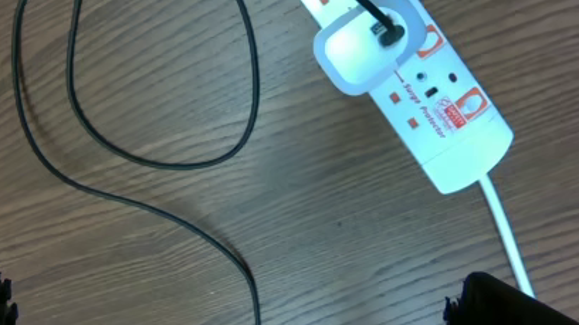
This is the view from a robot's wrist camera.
- dist the socket at pixel (x=456, y=144) to the charger at pixel (x=354, y=53): 10.2 cm
- viewer distance to the charger at pixel (x=354, y=53): 29.7 cm
- the socket at pixel (x=456, y=144) depth value: 33.8 cm
